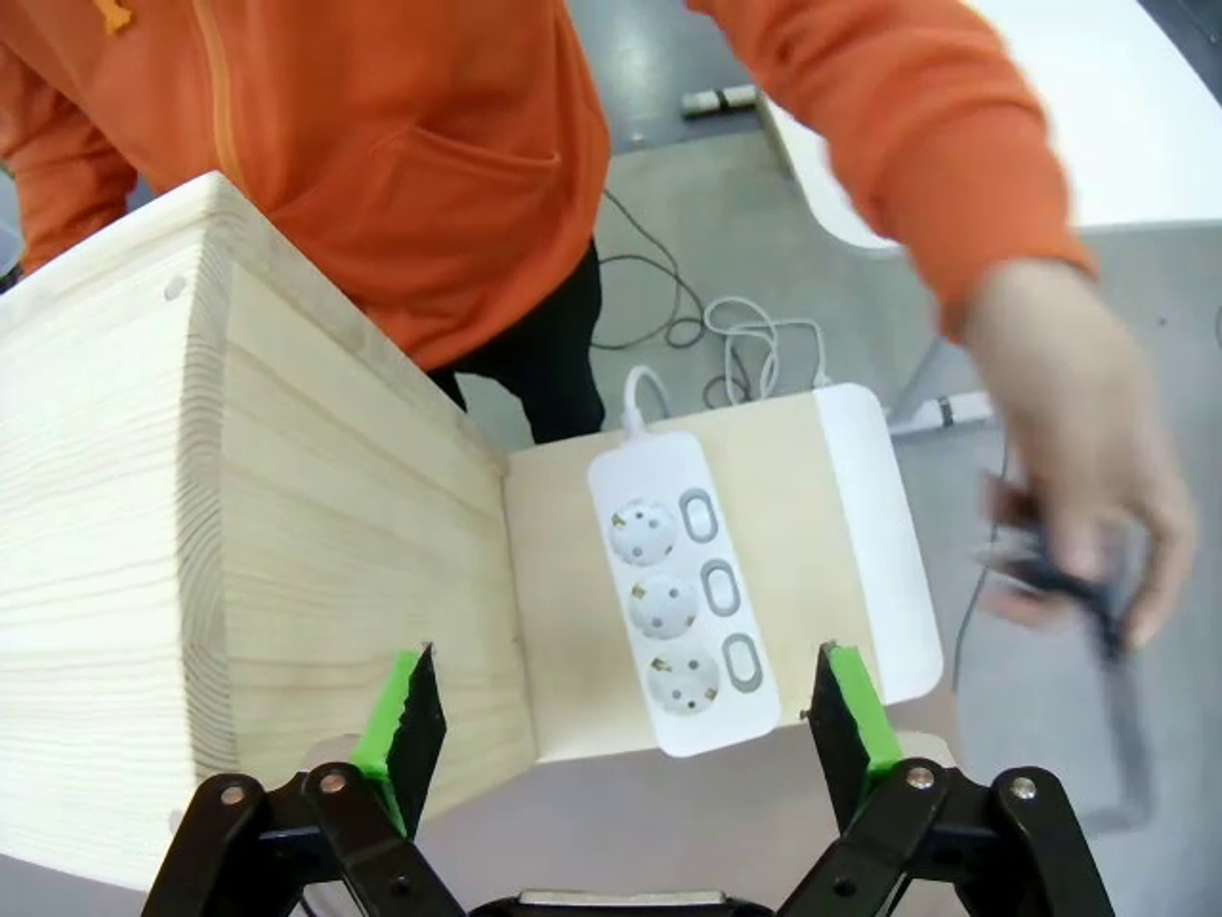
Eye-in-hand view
**Question:** Determine whether the white power strip at pixel (690,619) is narrower than 2.9 cm. (yes/no)
**Answer:** No.

**Question:** The length of the white power strip at pixel (690,619) is what?
**Answer:** Roughly 17.7 cm.

**Question:** From where this photo was taken, how far away is the white power strip at pixel (690,619)?
**Answer:** Roughly 36.1 cm.

